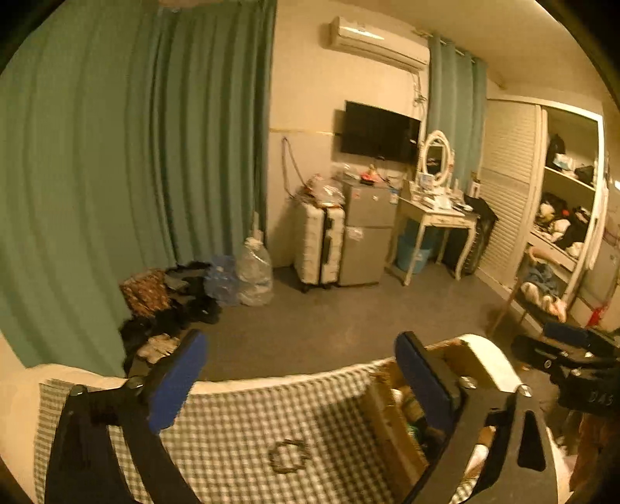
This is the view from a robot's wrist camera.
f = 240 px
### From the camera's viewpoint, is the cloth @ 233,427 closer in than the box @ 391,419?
no

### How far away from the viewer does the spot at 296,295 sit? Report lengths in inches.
69.2 inches

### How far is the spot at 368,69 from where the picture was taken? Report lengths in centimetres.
140.0 centimetres

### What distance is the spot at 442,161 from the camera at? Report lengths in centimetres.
177.4 centimetres

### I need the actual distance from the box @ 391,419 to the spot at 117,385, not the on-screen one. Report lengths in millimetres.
581 millimetres

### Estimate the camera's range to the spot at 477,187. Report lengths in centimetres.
193.1 centimetres

